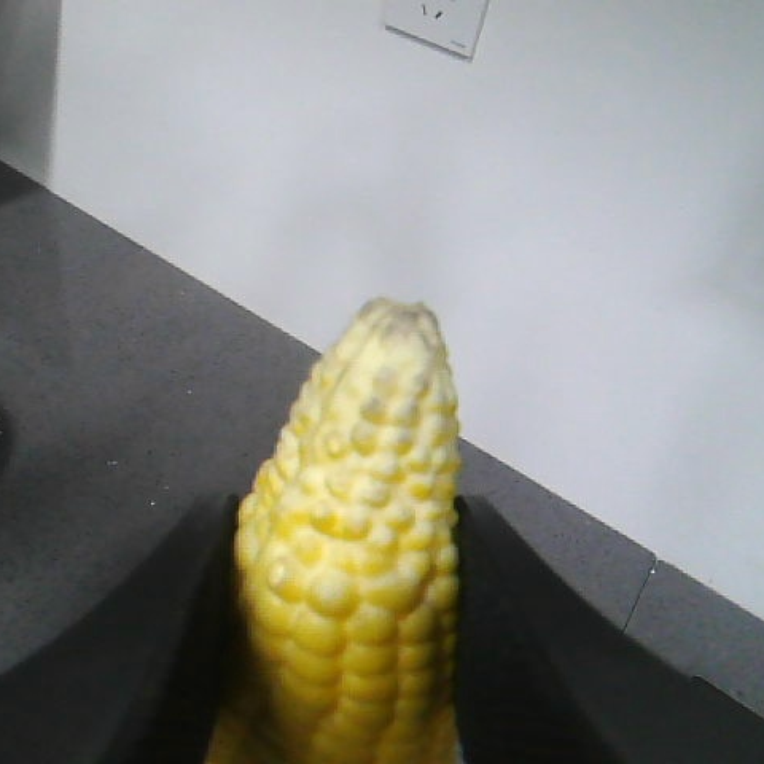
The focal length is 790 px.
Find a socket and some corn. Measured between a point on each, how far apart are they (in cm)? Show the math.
Socket: at (448, 24), depth: about 66.8 cm
Corn: at (344, 553), depth: about 10.0 cm
Difference across the image: about 31.7 cm
Depth difference = 66.8 - 10.0 = 56.8 cm
Straight-line distance = sqrt(difference across the image^2 + depth difference^2) = sqrt(31.7^2 + 56.8^2) = 65.0 cm
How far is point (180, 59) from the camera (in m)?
0.84
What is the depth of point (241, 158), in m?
0.85
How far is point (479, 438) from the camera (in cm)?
81.8
